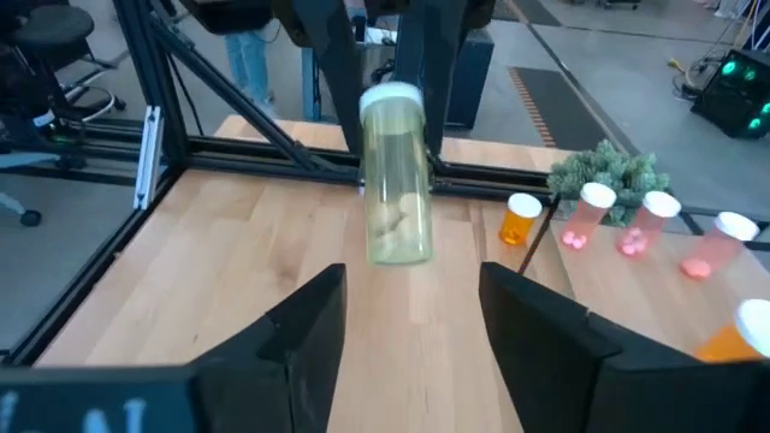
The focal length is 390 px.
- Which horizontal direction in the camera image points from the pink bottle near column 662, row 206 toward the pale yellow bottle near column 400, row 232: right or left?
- Left.
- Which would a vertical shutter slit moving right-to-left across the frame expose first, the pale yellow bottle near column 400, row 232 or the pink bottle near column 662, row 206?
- The pink bottle.
